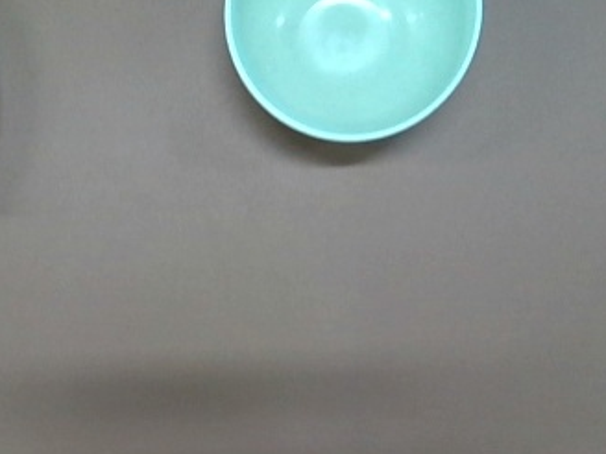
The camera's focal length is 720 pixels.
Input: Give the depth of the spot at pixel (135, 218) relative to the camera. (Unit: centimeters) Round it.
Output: roughly 44 centimeters
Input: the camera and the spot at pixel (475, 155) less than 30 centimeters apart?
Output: no
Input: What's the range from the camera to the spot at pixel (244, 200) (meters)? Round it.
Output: roughly 0.44 meters
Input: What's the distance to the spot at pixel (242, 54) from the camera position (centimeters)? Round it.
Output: roughly 41 centimeters
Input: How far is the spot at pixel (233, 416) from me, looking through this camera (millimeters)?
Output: roughly 439 millimeters
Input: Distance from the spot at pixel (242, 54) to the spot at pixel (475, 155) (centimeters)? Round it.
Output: roughly 16 centimeters
